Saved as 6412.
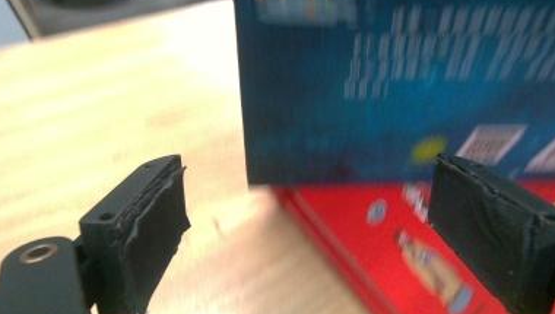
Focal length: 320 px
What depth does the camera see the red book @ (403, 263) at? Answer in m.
0.17 m
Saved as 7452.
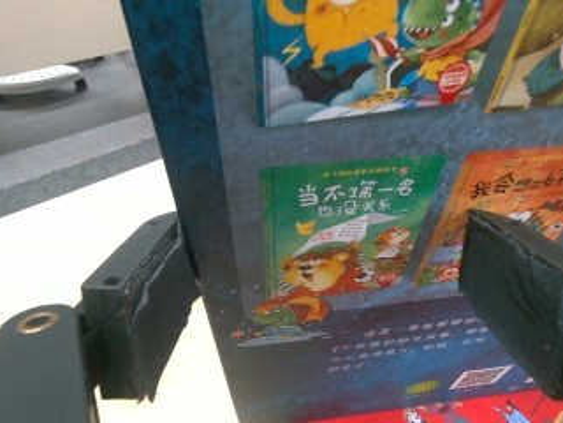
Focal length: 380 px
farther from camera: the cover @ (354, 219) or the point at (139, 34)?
the cover @ (354, 219)
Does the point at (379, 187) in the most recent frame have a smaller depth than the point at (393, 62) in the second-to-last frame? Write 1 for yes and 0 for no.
1
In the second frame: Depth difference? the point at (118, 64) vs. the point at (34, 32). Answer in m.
0.76 m
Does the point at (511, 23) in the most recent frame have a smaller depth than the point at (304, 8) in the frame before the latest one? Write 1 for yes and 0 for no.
1
